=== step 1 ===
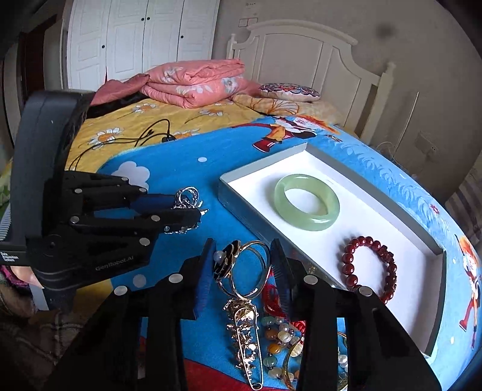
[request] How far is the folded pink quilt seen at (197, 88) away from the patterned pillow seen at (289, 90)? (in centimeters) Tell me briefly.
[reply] ~50.5 cm
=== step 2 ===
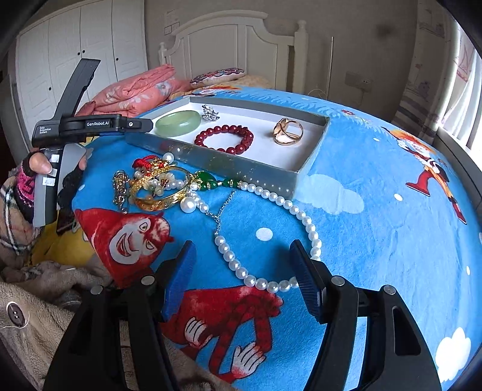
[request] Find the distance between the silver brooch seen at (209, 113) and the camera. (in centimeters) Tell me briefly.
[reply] 29.6 cm from the camera.
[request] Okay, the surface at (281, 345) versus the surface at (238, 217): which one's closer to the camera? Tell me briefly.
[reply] The surface at (281, 345) is nearer.
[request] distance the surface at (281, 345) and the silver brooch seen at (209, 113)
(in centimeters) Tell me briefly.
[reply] Approximately 32.7 cm.
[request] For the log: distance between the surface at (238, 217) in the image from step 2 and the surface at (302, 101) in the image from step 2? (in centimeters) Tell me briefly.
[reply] I'd say 42.0 cm.
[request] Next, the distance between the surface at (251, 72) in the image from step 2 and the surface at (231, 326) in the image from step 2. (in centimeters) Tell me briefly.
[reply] approx 145.7 cm
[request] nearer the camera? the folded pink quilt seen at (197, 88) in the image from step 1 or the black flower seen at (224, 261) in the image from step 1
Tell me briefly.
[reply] the black flower
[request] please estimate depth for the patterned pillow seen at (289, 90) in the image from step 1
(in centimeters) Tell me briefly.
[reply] The patterned pillow seen at (289, 90) in the image from step 1 sits about 87.5 cm away.
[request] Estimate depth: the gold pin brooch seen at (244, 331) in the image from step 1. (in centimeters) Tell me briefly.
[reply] Somewhere near 10.6 cm.
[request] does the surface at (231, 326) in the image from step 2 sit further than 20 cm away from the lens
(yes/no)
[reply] no
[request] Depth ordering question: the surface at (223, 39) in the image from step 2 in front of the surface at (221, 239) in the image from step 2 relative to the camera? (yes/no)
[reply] no
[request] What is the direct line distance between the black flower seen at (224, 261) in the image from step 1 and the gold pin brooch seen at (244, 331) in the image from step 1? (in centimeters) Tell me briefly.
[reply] Best guess: 5.6 cm.
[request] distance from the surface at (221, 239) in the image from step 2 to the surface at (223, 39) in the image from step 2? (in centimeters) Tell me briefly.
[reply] I'd say 157.9 cm.
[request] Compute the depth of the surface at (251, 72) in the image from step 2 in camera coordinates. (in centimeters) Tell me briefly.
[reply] Its depth is about 114.1 cm.
